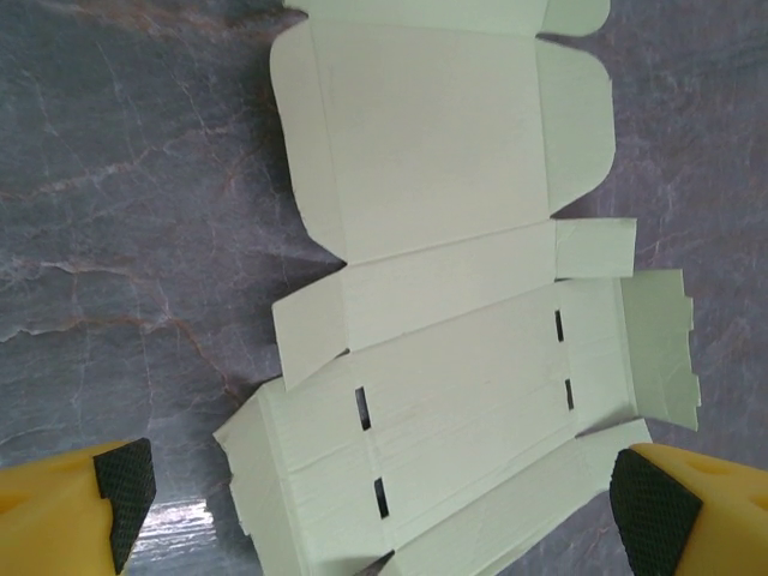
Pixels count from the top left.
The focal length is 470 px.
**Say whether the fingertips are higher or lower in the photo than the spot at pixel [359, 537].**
higher

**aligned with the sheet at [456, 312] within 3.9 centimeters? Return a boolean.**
false

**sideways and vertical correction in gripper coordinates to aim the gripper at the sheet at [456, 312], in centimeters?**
3.8 centimeters right, 4.7 centimeters down

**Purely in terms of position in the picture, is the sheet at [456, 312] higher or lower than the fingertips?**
higher

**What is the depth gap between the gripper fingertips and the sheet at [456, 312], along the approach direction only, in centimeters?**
around 14.9 centimeters

